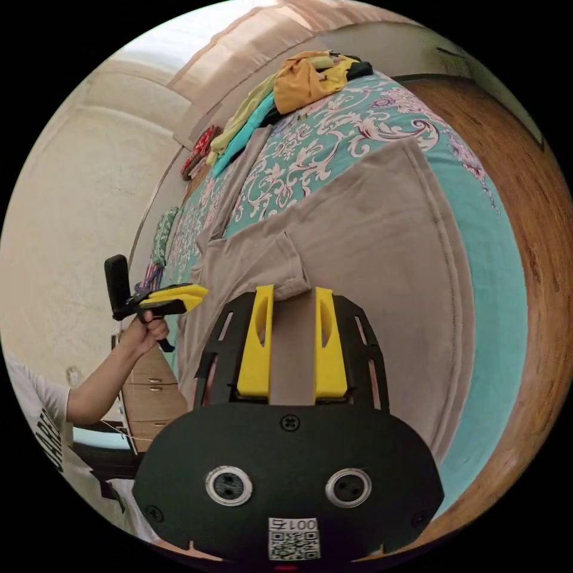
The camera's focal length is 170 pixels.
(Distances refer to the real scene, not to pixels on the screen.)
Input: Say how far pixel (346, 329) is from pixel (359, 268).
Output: 3.3 in
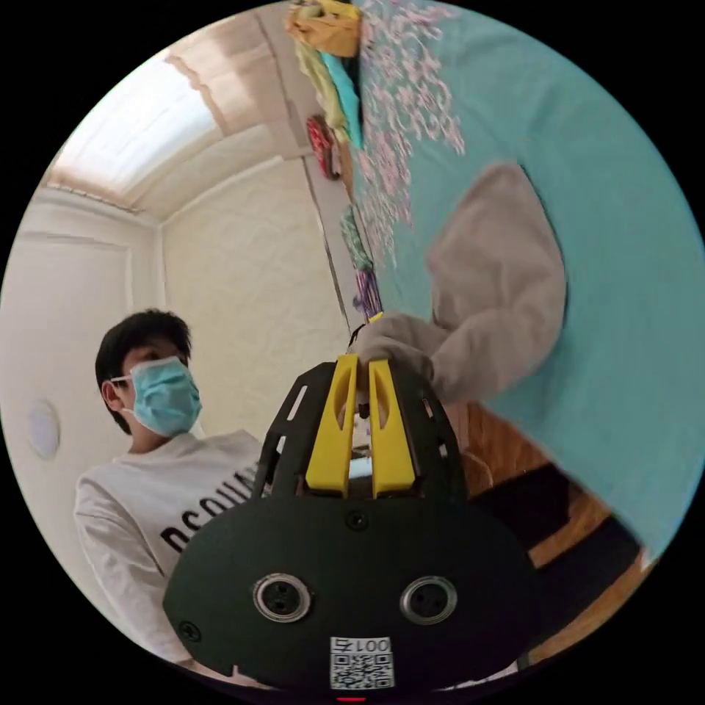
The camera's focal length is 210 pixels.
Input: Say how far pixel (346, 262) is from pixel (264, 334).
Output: 41.3 in
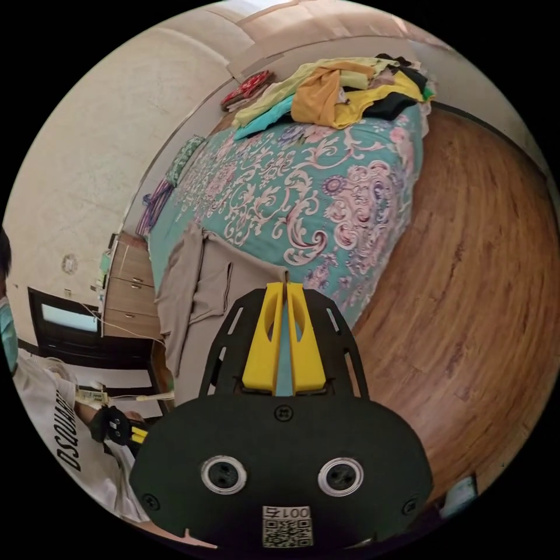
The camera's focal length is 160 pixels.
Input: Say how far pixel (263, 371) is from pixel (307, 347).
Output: 0.9 in
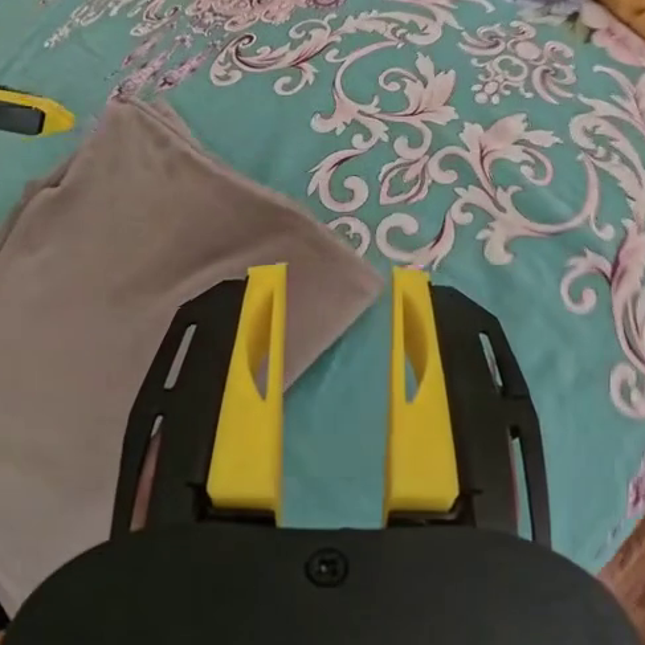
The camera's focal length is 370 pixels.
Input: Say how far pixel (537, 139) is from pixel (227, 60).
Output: 12.0 in
